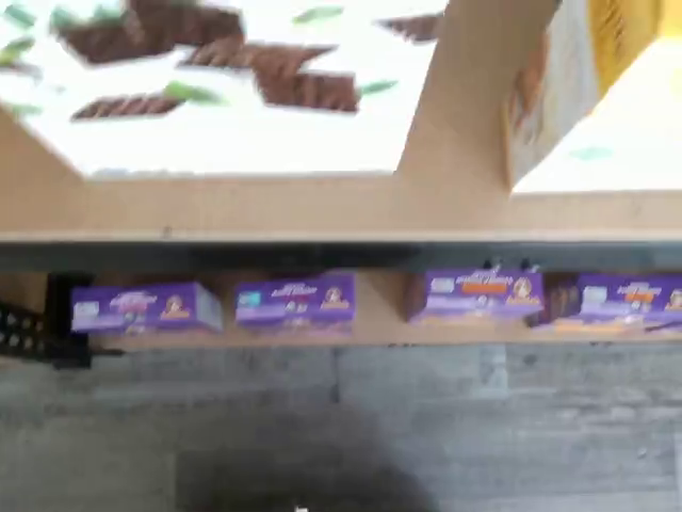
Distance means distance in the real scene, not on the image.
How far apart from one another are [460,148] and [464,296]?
0.460 m

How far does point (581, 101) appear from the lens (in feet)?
0.703

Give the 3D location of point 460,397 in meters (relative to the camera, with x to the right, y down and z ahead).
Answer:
(0.170, 0.199, 0.988)

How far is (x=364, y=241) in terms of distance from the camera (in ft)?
0.992

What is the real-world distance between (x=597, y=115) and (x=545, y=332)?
78.0 centimetres

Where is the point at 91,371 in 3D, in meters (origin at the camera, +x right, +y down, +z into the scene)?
(-0.396, 0.159, 0.989)

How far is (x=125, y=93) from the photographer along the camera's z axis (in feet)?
0.691

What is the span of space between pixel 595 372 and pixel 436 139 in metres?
0.805

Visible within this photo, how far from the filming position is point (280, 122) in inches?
9.25

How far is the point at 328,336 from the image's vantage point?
0.927 m

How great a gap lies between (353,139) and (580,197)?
11.5 cm

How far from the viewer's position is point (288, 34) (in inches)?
7.06

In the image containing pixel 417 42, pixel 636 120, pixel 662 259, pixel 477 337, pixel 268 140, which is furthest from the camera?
pixel 477 337

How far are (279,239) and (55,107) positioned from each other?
11.2 centimetres

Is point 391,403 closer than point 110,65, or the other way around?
point 110,65

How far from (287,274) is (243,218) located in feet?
1.944

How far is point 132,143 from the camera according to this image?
9.95 inches

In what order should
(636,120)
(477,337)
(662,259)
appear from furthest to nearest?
(477,337)
(662,259)
(636,120)

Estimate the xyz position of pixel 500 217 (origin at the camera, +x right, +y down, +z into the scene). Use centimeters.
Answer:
(6.9, -2.3, 29.6)

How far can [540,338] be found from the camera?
958mm

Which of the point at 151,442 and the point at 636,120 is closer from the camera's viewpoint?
the point at 636,120

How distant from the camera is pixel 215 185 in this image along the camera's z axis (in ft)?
0.975
